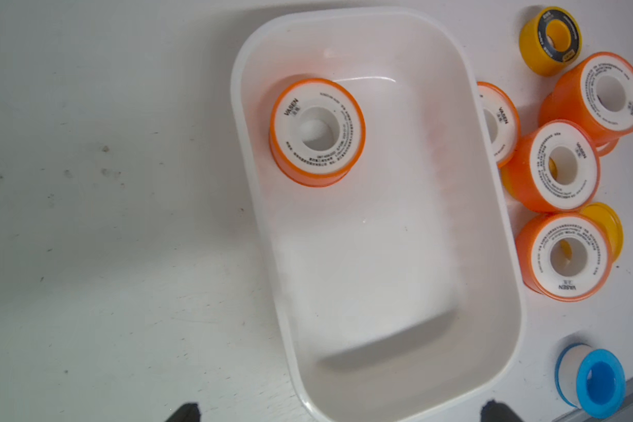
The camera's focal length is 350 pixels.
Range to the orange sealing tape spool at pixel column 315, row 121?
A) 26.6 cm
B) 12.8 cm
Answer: A) 26.6 cm
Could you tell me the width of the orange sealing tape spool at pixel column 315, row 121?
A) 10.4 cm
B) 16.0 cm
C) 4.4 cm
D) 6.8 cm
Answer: D) 6.8 cm
